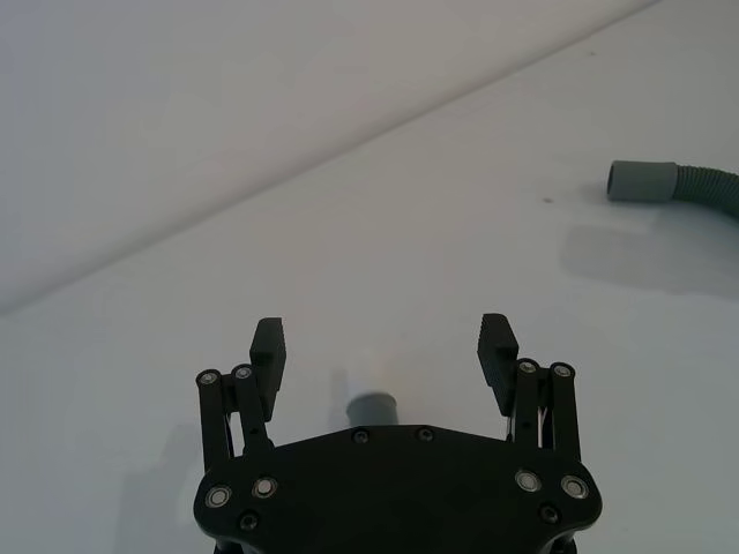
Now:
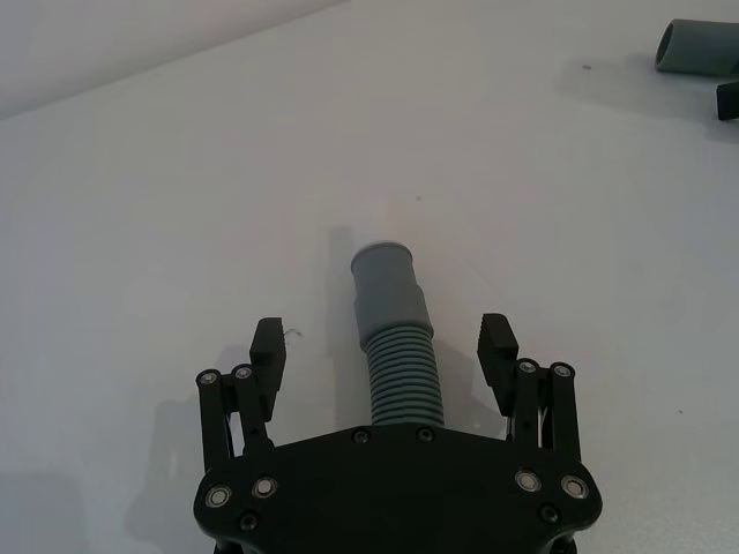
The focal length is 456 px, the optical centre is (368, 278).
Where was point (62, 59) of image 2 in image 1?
[116, 228]
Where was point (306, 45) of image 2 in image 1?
[309, 198]
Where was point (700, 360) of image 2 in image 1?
[643, 481]
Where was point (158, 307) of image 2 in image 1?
[192, 449]
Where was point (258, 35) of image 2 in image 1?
[270, 190]
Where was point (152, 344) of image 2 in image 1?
[188, 483]
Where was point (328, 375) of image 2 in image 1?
hidden
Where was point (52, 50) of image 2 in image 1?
[108, 223]
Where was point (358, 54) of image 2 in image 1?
[351, 207]
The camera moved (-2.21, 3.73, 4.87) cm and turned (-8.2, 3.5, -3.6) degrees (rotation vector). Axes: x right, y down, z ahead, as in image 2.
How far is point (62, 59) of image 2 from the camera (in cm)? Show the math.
Match in image 1: (116, 228)
Lens distortion: small
Without the rotation = (116, 228) rotated by (8.2, -3.5, 3.6) degrees = (76, 139)
Parallax in y = 139 − 59 = 80 px
Pixels from centre = 139 − 278 = -139 px
Depth = (focal length × move down − pixels from centre × move ahead) / parallax = (456 × 3.73 − (-139) × 4.87) / 80 = (1700.88 − (-676.93)) / 80 = 2377.81 / 80 = 29.7 cm
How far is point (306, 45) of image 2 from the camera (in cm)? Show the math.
Match in image 1: (309, 198)
Lens distortion: small
Without the rotation = (309, 198) rotated by (8.2, -3.5, 3.6) degrees = (285, 123)
Parallax in y = 123 − 45 = 78 px
Pixels from centre = 123 − 278 = -155 px
Depth = (focal length × move down − pixels from centre × move ahead) / parallax = (456 × 3.73 − (-155) × 4.87) / 78 = (1700.88 − (-754.85)) / 78 = 2455.73 / 78 = 31.5 cm
